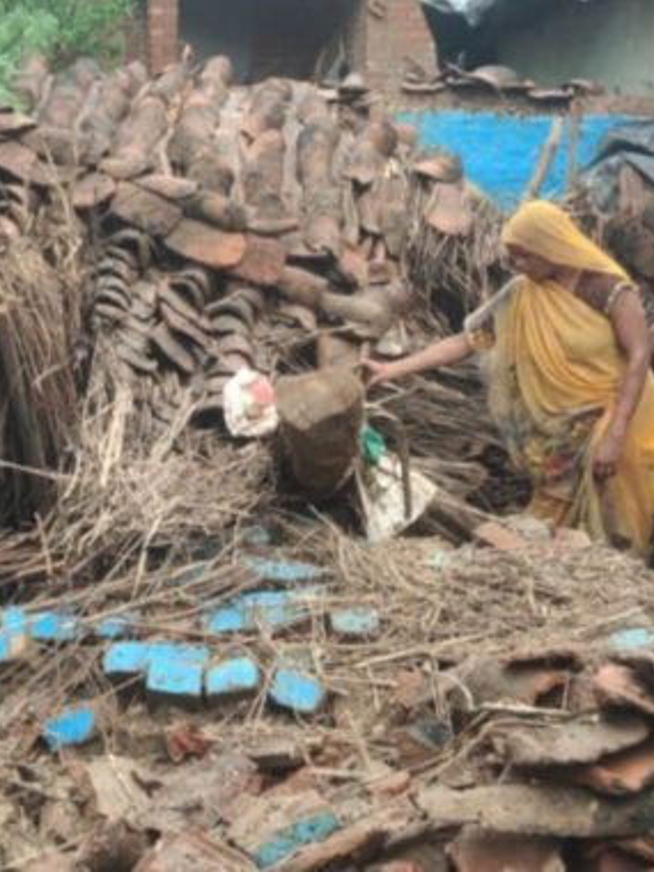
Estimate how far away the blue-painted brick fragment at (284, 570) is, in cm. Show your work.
Edges: (246, 564), (323, 575)
Real size ≈ 24.8 cm
Apparent size = √((323 - 246)² + (575 - 564)²) = 78 px
Focal length ≈ 1360 px
Distance = focal length × real size / apparent size = 1360 × 24.8 / 78 = 432.4 cm
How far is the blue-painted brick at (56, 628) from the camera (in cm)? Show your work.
Edges: (27, 627), (79, 627)
Real size ≈ 15.9 cm
Apparent size = 79 - 27 = 52 px
Distance = focal length × real size / apparent size = 1360 × 15.9 / 52 = 415.8 cm
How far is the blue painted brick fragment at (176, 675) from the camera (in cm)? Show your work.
Edges: (144, 671), (205, 671)
Real size ≈ 16.9 cm
Apparent size = 205 - 144 = 61 px
Distance = focal length × real size / apparent size = 1360 × 16.9 / 61 = 376.8 cm
